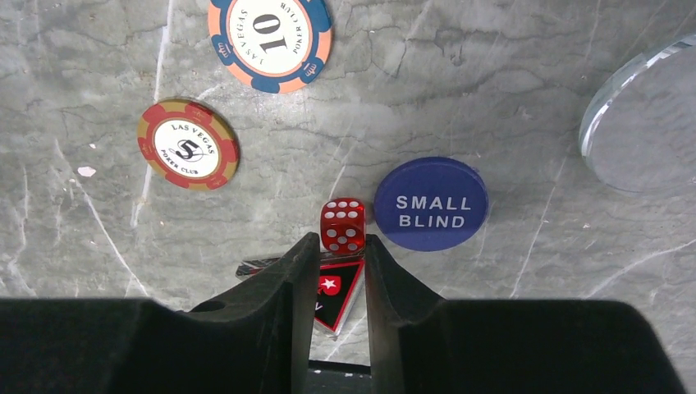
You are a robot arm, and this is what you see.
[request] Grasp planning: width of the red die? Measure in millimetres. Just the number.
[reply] 19
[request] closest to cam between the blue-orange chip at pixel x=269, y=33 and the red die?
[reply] blue-orange chip
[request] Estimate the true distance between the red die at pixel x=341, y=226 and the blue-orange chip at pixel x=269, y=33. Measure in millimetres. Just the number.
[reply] 76
